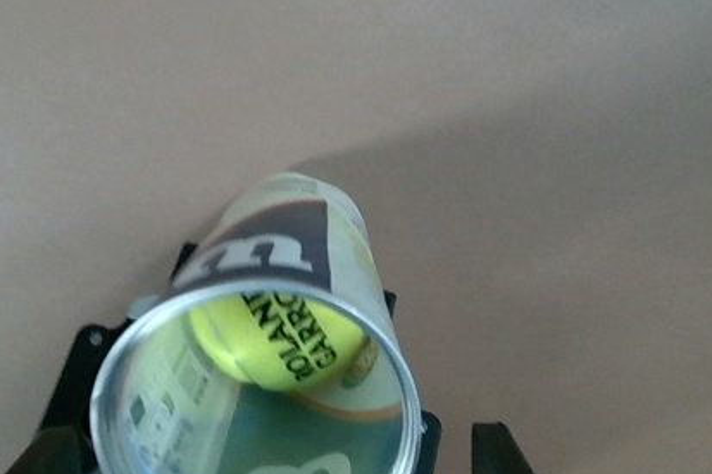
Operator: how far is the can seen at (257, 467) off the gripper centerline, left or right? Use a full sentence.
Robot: Measured left/right from the fingertips, the can seen at (257, 467) sits 7 millimetres left.
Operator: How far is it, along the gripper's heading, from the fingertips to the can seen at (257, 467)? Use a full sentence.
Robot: Looking down the gripper's axis, the fingertips are behind the can seen at (257, 467) by 17 millimetres.
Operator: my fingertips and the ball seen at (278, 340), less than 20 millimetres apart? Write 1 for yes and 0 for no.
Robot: 0
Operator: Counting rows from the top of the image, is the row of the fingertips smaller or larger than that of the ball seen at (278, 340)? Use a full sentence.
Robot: The row number is larger for the fingertips.
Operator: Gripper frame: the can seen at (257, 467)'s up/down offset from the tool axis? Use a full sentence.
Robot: Aligning the fingers with the can seen at (257, 467), as seen in the wrist camera, takes a vertical move of 18 millimetres down.
